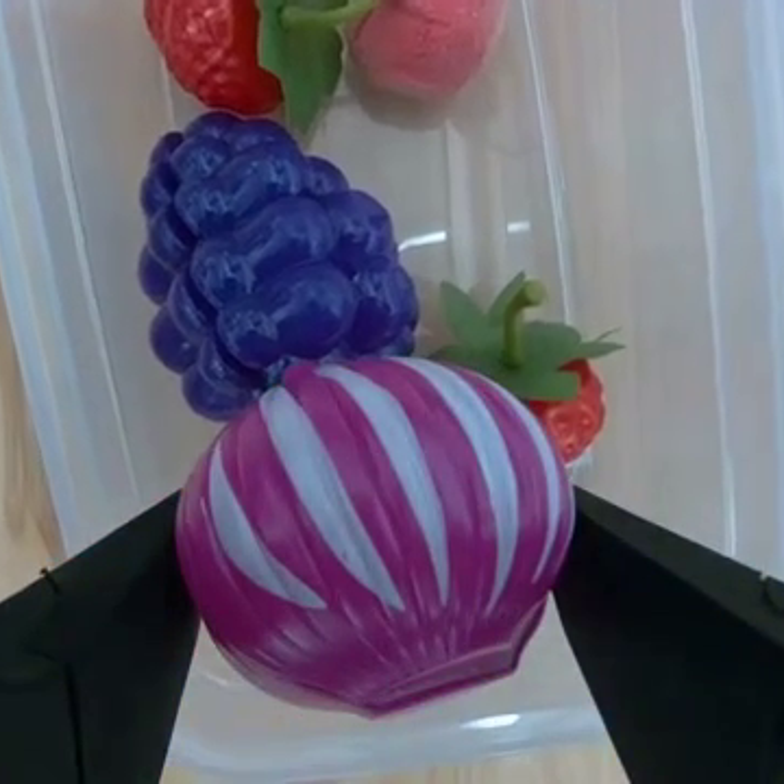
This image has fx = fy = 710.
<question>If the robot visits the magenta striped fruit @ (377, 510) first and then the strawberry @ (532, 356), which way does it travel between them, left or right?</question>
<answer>right</answer>
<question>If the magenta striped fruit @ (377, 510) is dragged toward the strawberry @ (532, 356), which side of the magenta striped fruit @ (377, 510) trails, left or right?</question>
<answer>left</answer>
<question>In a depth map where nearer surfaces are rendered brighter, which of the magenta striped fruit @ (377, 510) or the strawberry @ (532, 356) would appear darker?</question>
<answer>the strawberry</answer>
